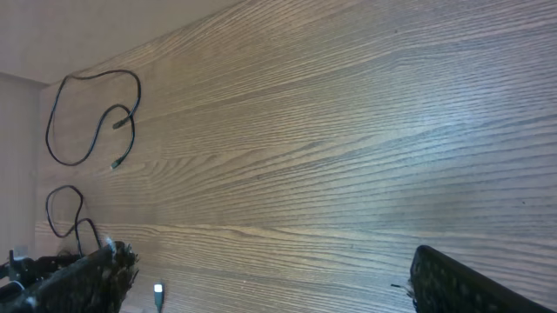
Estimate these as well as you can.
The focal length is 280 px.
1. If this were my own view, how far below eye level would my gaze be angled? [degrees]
62°
